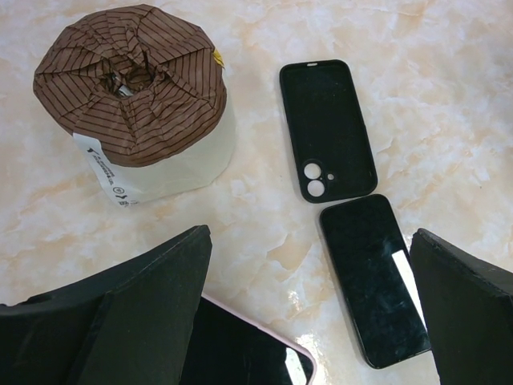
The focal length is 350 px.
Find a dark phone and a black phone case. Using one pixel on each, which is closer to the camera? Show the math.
Dark phone: pixel (236, 356), depth ≈ 28.4 cm
Black phone case: pixel (330, 144), depth ≈ 35.0 cm
Compare the depths: 28.4 < 35.0
Closer: dark phone
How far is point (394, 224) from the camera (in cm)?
33.1
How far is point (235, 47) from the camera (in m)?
0.376
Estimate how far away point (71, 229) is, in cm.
31.0
